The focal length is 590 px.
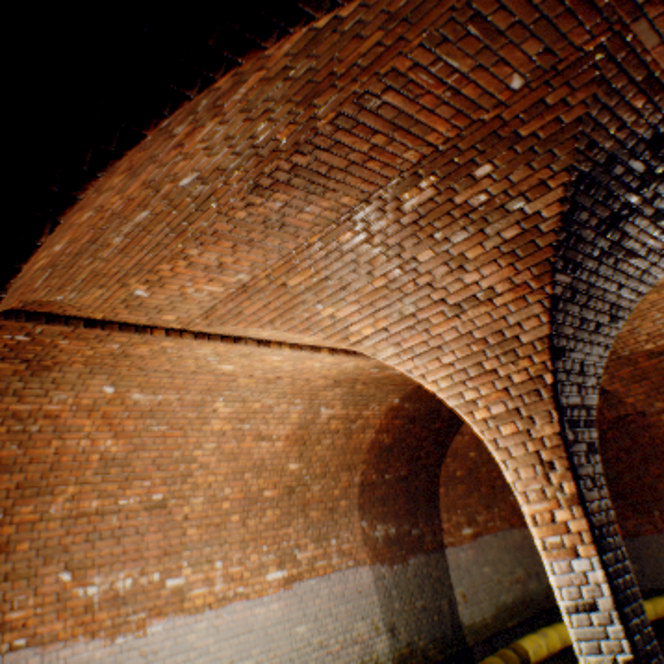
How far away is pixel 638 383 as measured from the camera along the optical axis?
8.80 meters

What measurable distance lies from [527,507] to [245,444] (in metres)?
4.20

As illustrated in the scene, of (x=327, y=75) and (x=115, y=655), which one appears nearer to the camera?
(x=327, y=75)

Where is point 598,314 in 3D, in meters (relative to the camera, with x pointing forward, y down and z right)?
(5.18, -0.17, 2.24)

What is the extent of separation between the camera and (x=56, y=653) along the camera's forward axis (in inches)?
246

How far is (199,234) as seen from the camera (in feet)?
13.4

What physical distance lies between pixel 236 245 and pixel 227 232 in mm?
214

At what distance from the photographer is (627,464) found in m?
14.4

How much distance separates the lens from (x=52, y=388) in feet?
19.3

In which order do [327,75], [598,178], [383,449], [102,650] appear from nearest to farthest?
[327,75] < [598,178] < [102,650] < [383,449]

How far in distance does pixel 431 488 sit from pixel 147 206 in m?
9.58

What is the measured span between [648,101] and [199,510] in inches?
264

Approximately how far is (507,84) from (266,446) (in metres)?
6.28

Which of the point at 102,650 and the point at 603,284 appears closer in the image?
the point at 603,284

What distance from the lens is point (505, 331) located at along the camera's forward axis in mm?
4815

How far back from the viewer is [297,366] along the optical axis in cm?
712

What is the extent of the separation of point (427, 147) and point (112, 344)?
10.8 feet

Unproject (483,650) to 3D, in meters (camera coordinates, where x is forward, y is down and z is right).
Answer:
(11.02, 5.57, 2.63)

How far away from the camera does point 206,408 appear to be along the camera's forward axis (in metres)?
7.41

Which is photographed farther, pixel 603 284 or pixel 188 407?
pixel 188 407

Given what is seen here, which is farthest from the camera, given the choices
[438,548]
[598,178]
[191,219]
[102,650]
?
[438,548]

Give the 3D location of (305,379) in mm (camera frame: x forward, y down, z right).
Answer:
(8013, 612, -383)

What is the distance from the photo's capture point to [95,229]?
302cm
